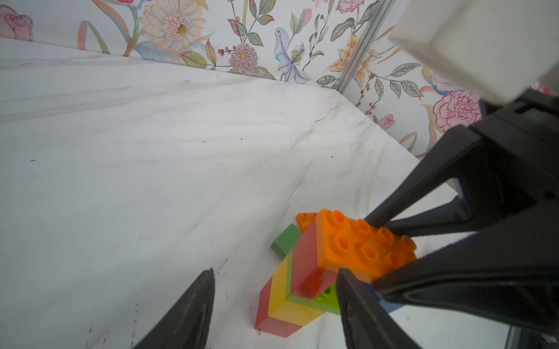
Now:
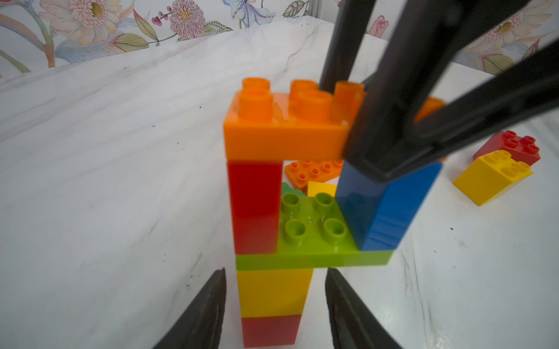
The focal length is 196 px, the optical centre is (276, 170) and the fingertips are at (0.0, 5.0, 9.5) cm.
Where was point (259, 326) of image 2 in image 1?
[274, 322]
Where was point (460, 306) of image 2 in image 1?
out of view
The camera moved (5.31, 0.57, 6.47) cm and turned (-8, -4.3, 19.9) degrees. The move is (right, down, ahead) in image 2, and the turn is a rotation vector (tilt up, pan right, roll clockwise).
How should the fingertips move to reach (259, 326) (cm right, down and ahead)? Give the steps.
Match in image 1: (274, 322)
Lens distortion: small
Without the rotation = (274, 322) rotated by (8, 4.3, -19.9) degrees = (331, 274)
Disparity in x = 331 - 259 = 72 px
Pixels from centre = 331 - 276 = 55 px
Depth = (focal length * move right - pixels from centre * move ahead) / disparity = (196 * 5.31 - 55 * 6.47) / 72 = (1040.76 - 355.85) / 72 = 684.91 / 72 = 9.5 cm
Right of the camera ≈ -0.8 cm
Down from the camera ≈ 7.1 cm
From the fingertips = (right, down, depth) - fingertips = (-0.8, 7.1, 9.5) - (0.0, 5.0, 9.5) = (-0.8, 2.1, 0.0) cm
Is that point where the fingertips would close? no
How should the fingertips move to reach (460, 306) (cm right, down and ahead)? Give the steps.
Match in image 1: out of view, so can't triangulate
Estimated depth ≈ 14.5 cm
Right of the camera ≈ 13.6 cm
Down from the camera ≈ 9.5 cm
From the fingertips = (right, down, depth) - fingertips = (13.6, 9.5, 14.5) - (0.0, 5.0, 9.5) = (13.6, 4.5, 5.0) cm
Is that point where the fingertips would close? no
